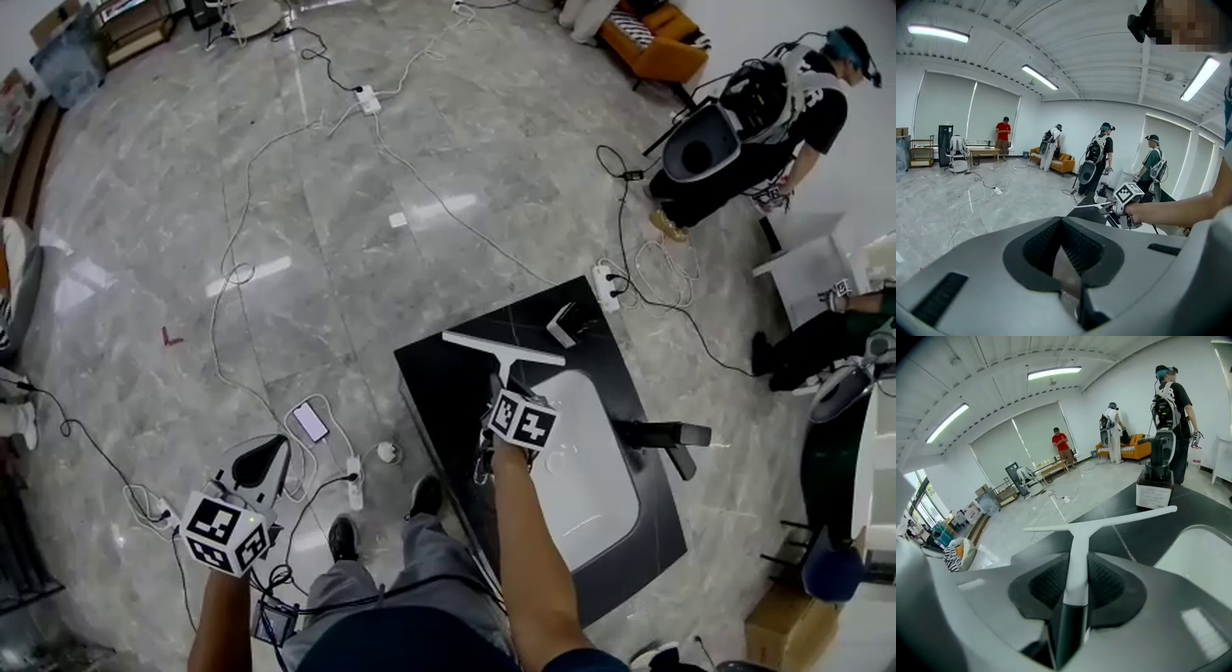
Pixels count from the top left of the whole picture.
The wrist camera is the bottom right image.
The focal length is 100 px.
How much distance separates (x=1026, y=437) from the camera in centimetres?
328.6

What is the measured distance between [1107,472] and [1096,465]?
0.87m

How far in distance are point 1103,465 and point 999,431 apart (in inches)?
154.66

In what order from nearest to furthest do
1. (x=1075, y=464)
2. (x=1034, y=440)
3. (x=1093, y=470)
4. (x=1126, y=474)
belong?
(x=1126, y=474), (x=1093, y=470), (x=1034, y=440), (x=1075, y=464)

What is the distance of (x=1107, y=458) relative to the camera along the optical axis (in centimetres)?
335.8

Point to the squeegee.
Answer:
(1077,553)

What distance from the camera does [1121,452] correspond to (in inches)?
91.39

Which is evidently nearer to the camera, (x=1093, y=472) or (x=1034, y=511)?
(x=1034, y=511)

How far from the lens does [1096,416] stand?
9.957ft

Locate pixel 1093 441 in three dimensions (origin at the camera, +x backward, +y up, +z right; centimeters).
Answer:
(-382.0, 279.4, 125.7)

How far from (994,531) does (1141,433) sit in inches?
189.01

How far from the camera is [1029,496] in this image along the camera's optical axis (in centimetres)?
318.3

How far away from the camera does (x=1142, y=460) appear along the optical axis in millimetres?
2068

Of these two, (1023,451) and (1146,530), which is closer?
(1146,530)

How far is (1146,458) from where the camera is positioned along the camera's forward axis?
6.851 feet

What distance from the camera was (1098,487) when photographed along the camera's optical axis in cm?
192.7

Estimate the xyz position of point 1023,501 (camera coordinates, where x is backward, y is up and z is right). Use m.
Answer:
(-3.032, 0.071, -1.258)

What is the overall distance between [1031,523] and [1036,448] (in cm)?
308.7
